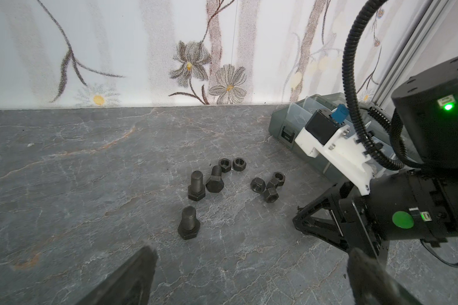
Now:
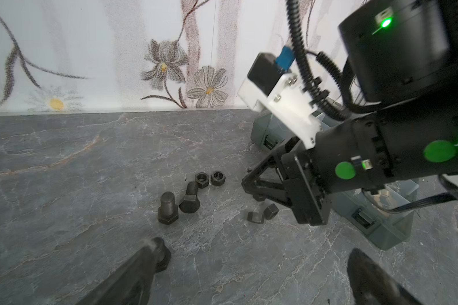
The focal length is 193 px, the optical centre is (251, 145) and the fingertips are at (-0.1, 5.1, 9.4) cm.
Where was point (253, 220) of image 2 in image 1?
[272, 201]
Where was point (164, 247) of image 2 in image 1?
[195, 217]
